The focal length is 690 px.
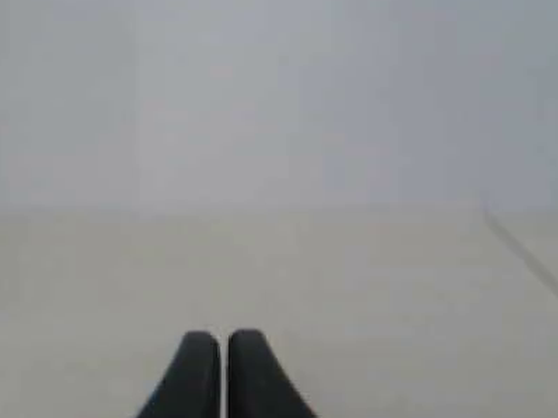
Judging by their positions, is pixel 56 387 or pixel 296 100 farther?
pixel 296 100

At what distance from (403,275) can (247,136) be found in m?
0.18

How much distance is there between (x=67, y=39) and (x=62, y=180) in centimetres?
12.8

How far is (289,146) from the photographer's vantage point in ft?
2.08

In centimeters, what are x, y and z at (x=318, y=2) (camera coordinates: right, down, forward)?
(3.3, -17.3, 58.0)

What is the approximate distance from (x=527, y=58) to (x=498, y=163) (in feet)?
0.33

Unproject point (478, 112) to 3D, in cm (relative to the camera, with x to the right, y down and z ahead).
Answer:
(18.0, -8.7, 63.9)

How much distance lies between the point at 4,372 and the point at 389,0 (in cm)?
41.4

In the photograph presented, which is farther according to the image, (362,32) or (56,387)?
(362,32)

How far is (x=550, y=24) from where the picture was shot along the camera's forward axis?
61.1cm

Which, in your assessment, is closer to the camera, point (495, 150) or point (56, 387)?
point (56, 387)

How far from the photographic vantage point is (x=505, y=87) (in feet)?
2.07

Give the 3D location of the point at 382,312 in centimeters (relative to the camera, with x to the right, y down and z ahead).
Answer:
(7.5, 7.6, 51.7)

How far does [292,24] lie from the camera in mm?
585

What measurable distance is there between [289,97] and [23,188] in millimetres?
257

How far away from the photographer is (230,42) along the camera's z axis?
0.59 metres

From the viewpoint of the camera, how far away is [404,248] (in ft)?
2.04

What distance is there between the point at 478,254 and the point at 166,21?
0.34 metres

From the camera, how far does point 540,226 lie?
0.69m

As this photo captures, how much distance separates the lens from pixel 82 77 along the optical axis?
1.927 ft

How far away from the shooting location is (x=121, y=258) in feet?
1.84
